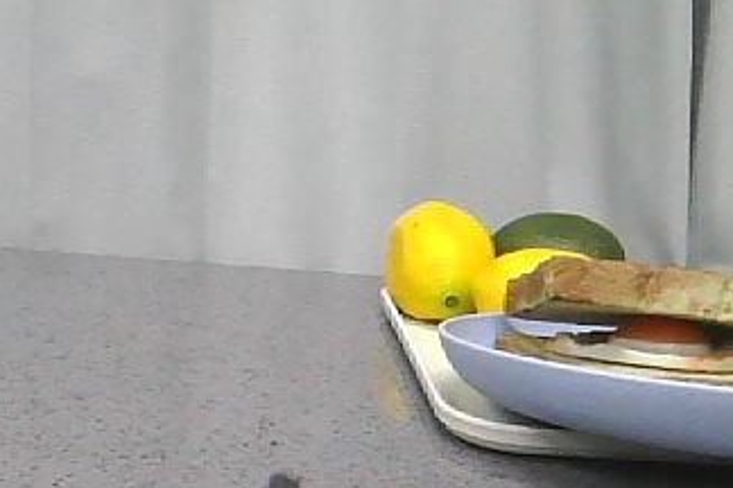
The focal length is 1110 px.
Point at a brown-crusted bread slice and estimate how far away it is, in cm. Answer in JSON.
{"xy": [693, 299], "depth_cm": 44.6}
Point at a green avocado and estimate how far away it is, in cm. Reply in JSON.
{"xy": [557, 236], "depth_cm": 64.2}
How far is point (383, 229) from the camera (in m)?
0.788
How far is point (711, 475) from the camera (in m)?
0.465
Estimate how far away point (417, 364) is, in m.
0.542
